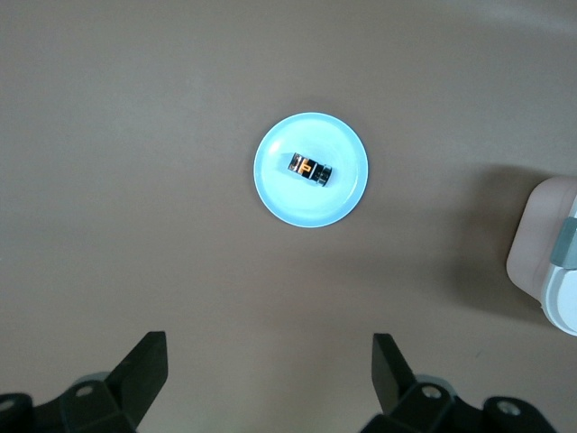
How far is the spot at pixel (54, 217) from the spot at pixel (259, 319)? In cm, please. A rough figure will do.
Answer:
40
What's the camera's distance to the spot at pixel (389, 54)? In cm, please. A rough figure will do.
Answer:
55
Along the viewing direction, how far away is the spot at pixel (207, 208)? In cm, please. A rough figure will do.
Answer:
60
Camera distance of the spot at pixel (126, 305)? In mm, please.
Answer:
631
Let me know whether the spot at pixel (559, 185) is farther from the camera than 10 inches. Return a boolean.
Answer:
true
